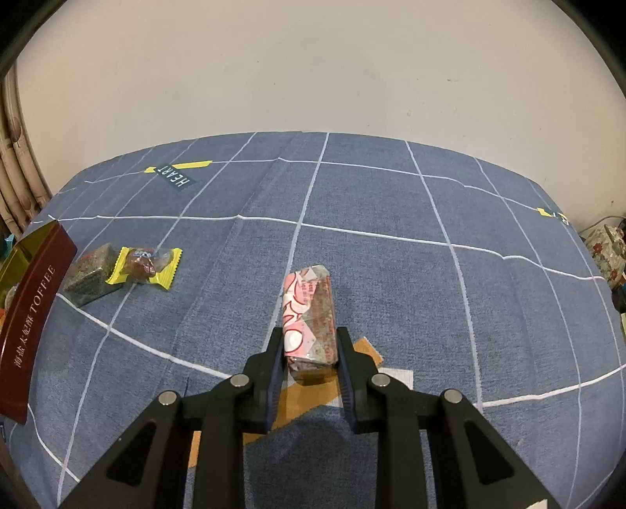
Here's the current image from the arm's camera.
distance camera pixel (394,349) Approx. 12.2cm
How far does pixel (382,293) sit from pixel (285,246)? Approx. 7.7cm
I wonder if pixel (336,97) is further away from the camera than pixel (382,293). Yes
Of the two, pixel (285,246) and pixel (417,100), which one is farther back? Pixel (417,100)
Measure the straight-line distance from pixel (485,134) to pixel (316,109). Approx. 28.9cm
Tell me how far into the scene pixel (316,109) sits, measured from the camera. Approx. 32.1cm
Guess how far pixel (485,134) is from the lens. Approx. 26.9cm
